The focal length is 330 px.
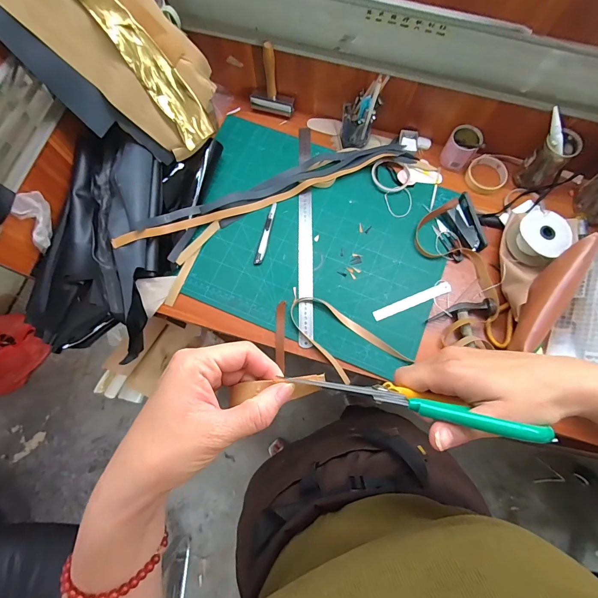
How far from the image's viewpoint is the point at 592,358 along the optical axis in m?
0.59

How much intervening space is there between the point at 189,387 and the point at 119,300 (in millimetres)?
526

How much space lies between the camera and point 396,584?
0.686 ft

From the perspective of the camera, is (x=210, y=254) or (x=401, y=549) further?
(x=210, y=254)

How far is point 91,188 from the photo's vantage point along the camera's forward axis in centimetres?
68.8

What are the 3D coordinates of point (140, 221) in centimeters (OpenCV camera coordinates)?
(-30.9, -15.1, 65.3)

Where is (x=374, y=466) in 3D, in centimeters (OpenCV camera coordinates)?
(9.1, 20.2, 40.2)

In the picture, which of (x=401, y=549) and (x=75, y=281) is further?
(x=75, y=281)

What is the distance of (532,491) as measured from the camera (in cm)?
122.4

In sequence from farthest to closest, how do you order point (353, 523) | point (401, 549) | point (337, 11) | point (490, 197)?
point (490, 197) > point (337, 11) > point (353, 523) > point (401, 549)

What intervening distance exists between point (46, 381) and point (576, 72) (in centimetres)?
184.0

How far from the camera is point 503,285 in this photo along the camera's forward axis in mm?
666

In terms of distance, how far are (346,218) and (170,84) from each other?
16.86 inches

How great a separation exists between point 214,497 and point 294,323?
0.93 m

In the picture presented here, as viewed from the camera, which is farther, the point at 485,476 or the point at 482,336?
the point at 485,476

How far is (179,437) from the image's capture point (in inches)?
7.65

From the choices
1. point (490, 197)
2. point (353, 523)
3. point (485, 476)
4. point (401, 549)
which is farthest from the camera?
point (485, 476)

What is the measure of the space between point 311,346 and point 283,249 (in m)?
0.21

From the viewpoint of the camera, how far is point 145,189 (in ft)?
2.24

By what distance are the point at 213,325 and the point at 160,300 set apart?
0.401 feet

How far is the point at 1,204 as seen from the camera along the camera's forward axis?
0.57m

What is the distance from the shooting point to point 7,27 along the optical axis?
0.49 meters

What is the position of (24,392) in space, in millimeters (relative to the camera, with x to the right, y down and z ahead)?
(-1090, 370, 1325)
